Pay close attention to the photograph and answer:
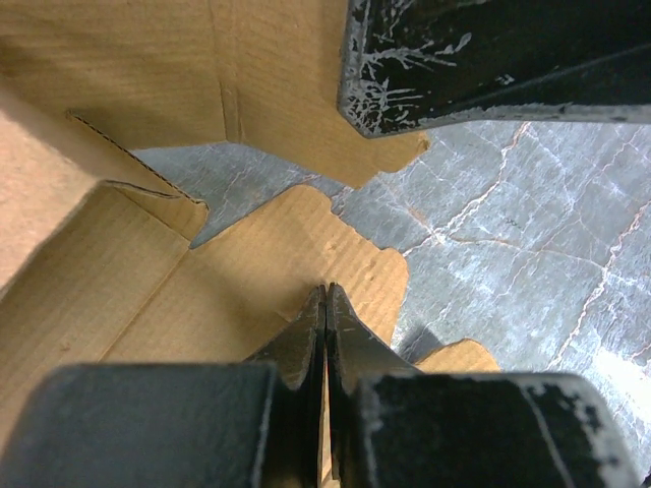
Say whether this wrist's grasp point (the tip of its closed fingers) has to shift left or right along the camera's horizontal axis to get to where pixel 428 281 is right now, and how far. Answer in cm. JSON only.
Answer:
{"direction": "right", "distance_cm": 4.2}

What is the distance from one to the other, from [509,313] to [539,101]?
0.125 m

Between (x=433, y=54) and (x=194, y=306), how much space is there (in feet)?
0.389

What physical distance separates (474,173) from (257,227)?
0.312ft

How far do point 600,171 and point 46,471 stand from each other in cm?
21.8

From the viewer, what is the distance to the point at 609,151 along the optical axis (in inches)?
7.28

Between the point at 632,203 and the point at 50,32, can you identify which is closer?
the point at 50,32

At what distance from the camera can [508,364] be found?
164mm

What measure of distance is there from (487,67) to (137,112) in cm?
8.3

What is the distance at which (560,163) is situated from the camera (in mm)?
180

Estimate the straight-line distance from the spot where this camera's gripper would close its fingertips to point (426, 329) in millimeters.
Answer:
44

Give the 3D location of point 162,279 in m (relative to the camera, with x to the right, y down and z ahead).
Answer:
(-0.062, 0.012, 0.145)

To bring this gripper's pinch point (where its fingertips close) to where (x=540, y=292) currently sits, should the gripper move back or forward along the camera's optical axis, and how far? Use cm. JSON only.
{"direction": "forward", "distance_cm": 2.1}

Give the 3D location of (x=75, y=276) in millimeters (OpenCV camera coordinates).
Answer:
(-90, 11, 139)

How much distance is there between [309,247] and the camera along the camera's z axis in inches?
6.09

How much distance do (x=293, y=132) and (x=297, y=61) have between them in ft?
0.087

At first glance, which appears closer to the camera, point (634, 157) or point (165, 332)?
point (165, 332)

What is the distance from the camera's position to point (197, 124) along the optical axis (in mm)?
109

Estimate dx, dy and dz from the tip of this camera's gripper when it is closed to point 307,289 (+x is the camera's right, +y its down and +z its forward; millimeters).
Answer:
(-7, -3, 4)

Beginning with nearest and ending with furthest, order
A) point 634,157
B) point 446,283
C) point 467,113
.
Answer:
1. point 467,113
2. point 446,283
3. point 634,157

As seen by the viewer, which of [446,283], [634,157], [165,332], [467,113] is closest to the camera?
[467,113]

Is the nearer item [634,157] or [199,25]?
[199,25]

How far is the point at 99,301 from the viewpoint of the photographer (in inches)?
5.51

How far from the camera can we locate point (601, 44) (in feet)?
0.169

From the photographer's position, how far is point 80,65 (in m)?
0.079

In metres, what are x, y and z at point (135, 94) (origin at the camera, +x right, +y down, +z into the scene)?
(-0.045, -0.035, 0.092)

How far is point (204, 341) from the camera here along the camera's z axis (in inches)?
5.71
